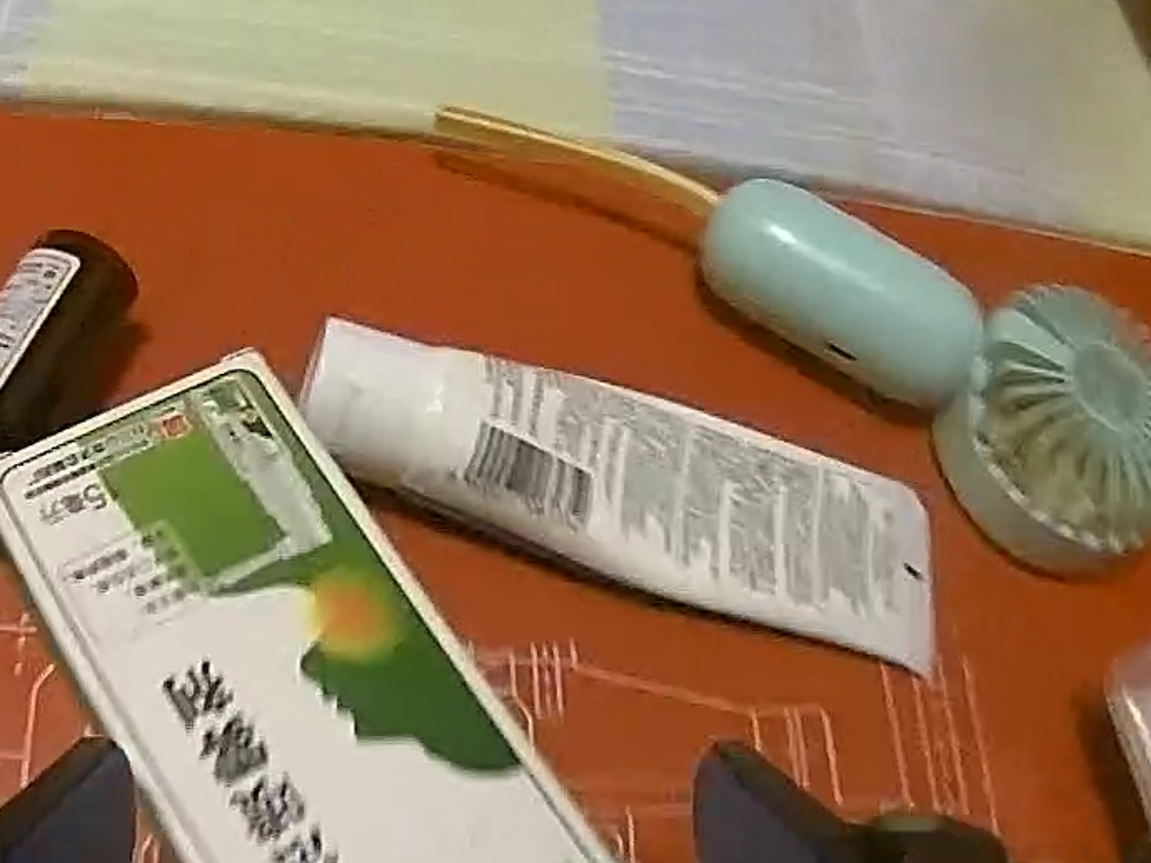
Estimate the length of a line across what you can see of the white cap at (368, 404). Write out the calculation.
True span ≈ 2.3 cm
Edges: (302, 382), (424, 423)
Span in pixels = √((424 - 302)² + (423 - 382)²) = 129 px
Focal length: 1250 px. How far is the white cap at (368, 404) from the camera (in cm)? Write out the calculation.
Depth = focal length × true span / span in pixels = 1250 × 2.3 / 129 = 22.3 cm
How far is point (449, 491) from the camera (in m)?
0.223
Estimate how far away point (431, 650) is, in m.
0.195
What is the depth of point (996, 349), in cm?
25.2
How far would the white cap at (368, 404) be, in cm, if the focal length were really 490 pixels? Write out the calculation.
Depth = focal length × true span / span in pixels = 490 × 2.3 / 129 = 8.7 cm
